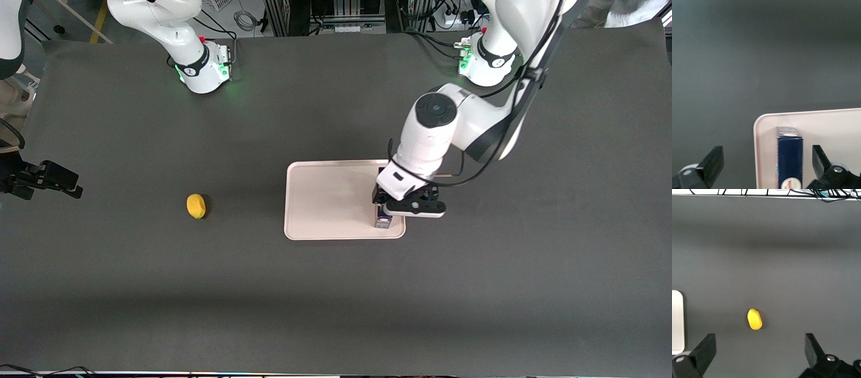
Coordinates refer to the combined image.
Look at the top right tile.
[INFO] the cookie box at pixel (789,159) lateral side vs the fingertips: right
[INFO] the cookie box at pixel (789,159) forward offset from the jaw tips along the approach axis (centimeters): 6.5
